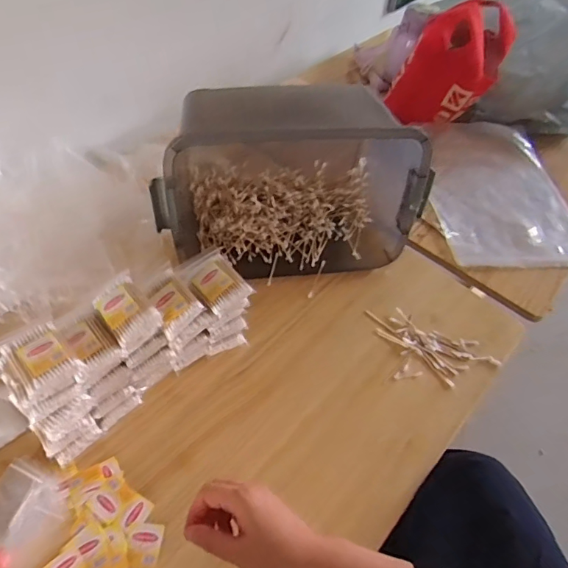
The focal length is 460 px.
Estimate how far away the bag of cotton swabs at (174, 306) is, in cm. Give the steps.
Edge pixels: (147, 284), (187, 328)
True size ≈ 7.5 cm
Size in pixels = sqrt((187 - 147)^2 + (328 - 284)^2) = 59 px
Depth = focal length * true size / size in pixels = 460 * 7.5 / 59 = 58.5 cm
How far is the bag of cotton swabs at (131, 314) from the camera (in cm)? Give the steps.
Edge pixels: (106, 285), (148, 341)
True size ≈ 8.5 cm
Size in pixels = sqrt((148 - 106)^2 + (341 - 285)^2) = 70 px
Depth = focal length * true size / size in pixels = 460 * 8.5 / 70 = 55.9 cm
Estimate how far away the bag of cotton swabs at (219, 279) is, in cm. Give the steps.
Edge pixels: (185, 262), (238, 314)
True size ≈ 9.8 cm
Size in pixels = sqrt((238 - 185)^2 + (314 - 262)^2) = 74 px
Depth = focal length * true size / size in pixels = 460 * 9.8 / 74 = 60.9 cm
